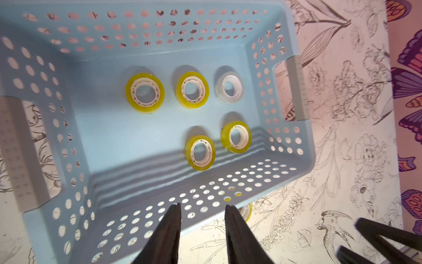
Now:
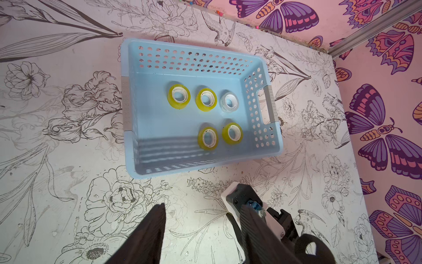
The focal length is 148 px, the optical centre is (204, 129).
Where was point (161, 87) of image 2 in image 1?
[115, 80]
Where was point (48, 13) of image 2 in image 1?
out of view
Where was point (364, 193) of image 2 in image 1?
[400, 171]
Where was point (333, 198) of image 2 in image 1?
[364, 189]
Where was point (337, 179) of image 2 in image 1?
[371, 164]
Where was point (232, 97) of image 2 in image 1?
[233, 78]
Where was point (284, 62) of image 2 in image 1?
[313, 2]
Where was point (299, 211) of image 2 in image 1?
[323, 214]
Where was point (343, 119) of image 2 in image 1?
[388, 80]
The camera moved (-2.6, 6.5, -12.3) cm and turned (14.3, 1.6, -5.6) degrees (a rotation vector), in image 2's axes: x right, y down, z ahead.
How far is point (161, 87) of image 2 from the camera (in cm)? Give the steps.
In image 1: (115, 80)
Lens distortion: small
With the camera's turn undone = (115, 80) rotated by (-14.3, -1.6, 5.6) degrees = (118, 110)
Shift in x = 118 - 161 = -43 px
Pixels from centre = 118 - 204 = -86 px
Depth = (focal length * move right - pixels from centre * move ahead) / shift = (148 * (-2.6) - (-86) * (-12.3)) / (-43) = (-384.8 - 1057.8) / (-43) = -1442.6 / (-43) = 33.5 cm
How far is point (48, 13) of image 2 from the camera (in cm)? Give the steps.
In image 1: out of view, so can't triangulate
Depth ~ 27.8 cm
